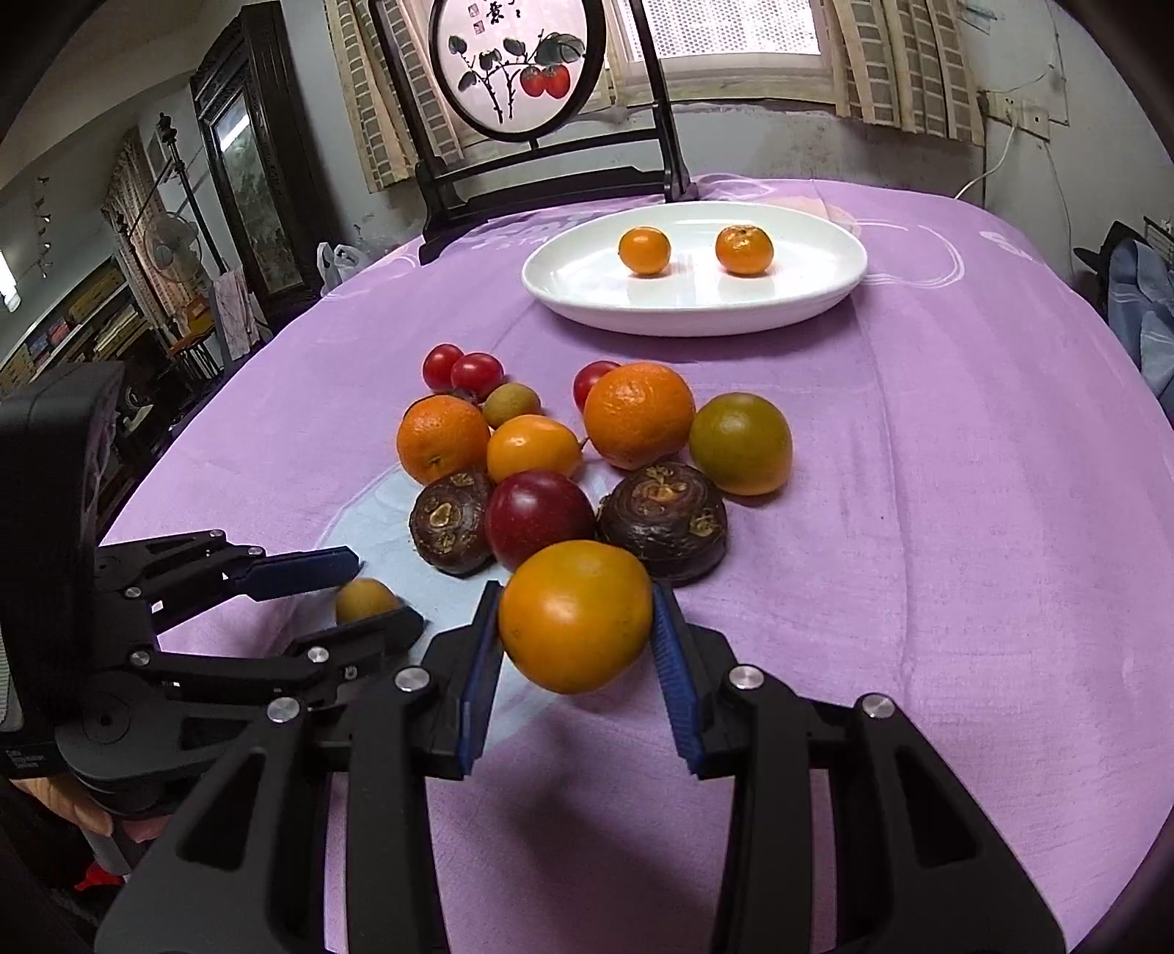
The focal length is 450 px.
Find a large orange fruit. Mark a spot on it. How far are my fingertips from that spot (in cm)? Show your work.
Where the fingertips would meet: pixel (585, 604), depth: about 12.9 cm
Large orange fruit: pixel (577, 617), depth: about 9.6 cm
Ahead = object depth - fingertip depth = 9.6 - 12.9 = -3.3 cm
Right of the fingertips: about -0.2 cm
Down from the fingertips: about -0.6 cm
Distance = sqrt(ahead^2 + right^2 + down^2) = sqrt((-3.3)^2 + (-0.2)^2 + (-0.6)^2) = 3.4 cm
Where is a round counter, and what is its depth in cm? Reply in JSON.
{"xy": [954, 514], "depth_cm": 13.0}
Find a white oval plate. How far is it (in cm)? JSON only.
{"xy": [844, 287], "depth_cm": 20.4}
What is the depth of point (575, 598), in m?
0.10
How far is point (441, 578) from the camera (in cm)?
17.4
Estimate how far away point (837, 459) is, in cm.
16.6
